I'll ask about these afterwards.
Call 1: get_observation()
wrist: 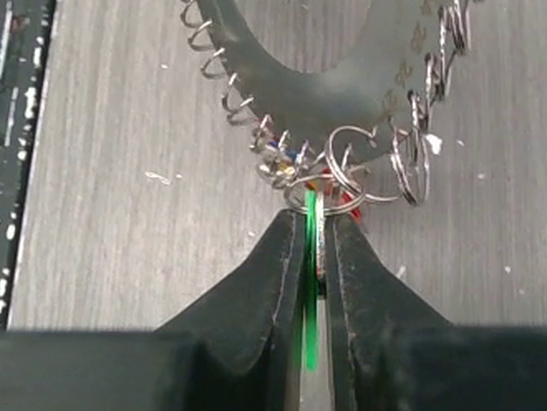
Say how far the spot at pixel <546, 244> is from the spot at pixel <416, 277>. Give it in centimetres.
6.3 cm
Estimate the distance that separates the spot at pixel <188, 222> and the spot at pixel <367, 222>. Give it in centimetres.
8.3 cm
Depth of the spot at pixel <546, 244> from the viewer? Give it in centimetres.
29.8 cm
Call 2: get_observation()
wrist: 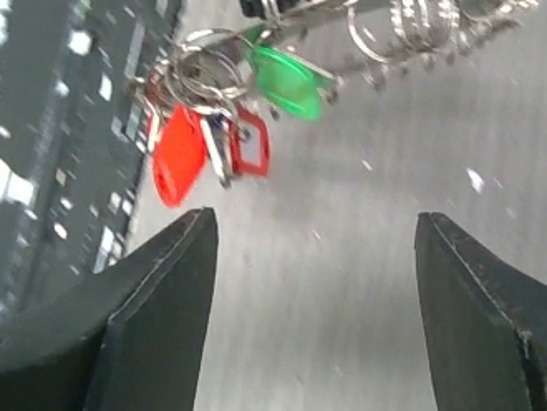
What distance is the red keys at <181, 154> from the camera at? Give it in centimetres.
20.8 cm
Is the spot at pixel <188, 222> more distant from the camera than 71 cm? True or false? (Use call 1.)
False
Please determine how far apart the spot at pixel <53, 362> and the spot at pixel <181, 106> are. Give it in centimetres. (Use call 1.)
28.9 cm
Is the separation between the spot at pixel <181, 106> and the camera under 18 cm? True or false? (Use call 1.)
False
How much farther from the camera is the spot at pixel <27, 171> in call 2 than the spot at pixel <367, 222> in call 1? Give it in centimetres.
9.2 cm
